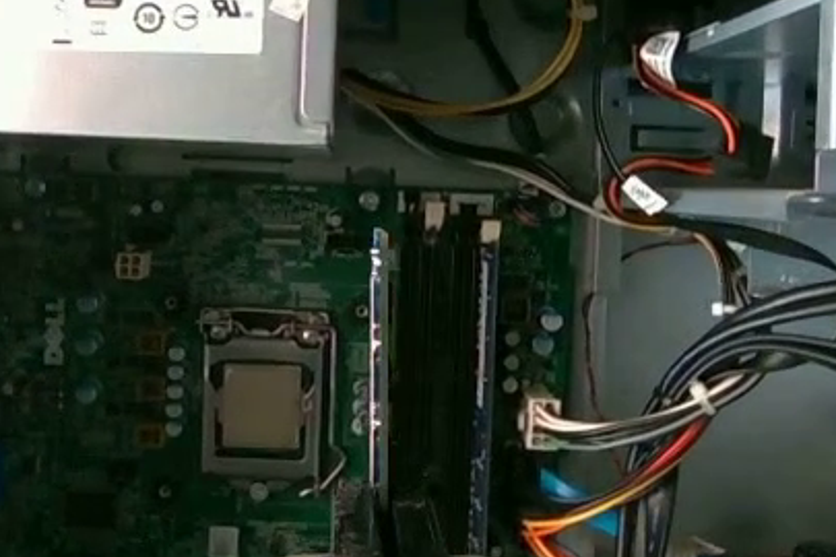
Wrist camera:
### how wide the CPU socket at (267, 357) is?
About 4.8 cm

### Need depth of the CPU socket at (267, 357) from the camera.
About 31.7 cm

